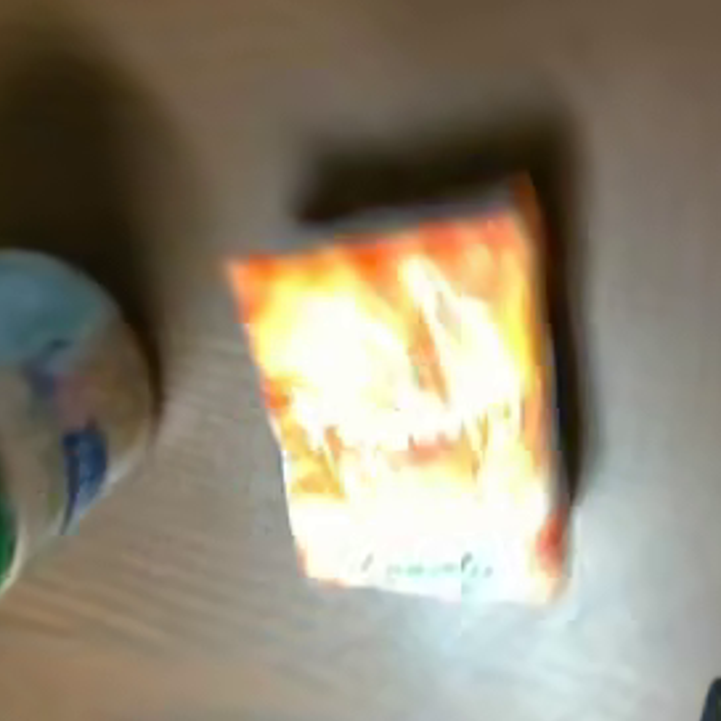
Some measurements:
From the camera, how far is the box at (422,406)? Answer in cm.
15.2cm, roughly.
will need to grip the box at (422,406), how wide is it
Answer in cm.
Just about 5.2cm.
